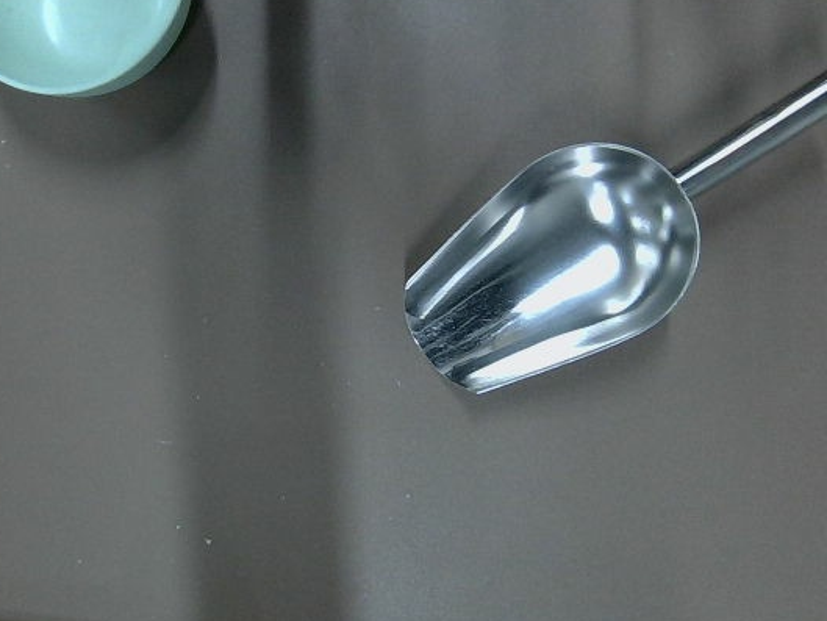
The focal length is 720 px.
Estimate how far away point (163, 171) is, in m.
0.41
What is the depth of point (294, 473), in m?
0.41
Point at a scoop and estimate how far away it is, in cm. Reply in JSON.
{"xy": [579, 257], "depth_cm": 36.7}
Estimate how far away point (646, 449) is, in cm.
38.6
